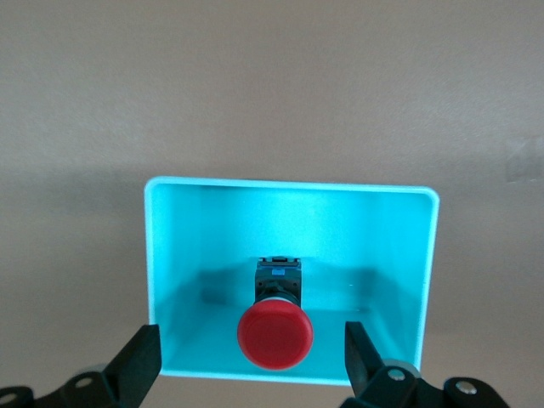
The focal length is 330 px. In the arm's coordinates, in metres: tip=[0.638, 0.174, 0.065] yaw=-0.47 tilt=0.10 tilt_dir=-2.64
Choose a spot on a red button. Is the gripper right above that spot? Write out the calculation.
Red button: pixel (274, 335)
Going straight down, the gripper lands at: (253, 332)
Gap right in the image ≈ 0.011 m
Gap up in the image ≈ 0.001 m
Image right, in the arm's axes = (cos(yaw), sin(yaw)) = (cos(-0.47), sin(-0.47)) = (0.892, -0.453)
Image up, in the arm's axes = (-sin(yaw), cos(yaw)) = (0.453, 0.892)
Move = gap right · image right + gap up · image up = 0.011 · (0.892, -0.453) + 0.001 · (0.453, 0.892) = (0.010, -0.004) m
Target = tip + move = (0.638, 0.174) + (0.010, -0.004) = (0.648, 0.170) m
Length of the move = √(0.010² + (-0.004)²) = 0.011 m
Lined up (within 0.02 m)? 0.011 < 0.02, so yes
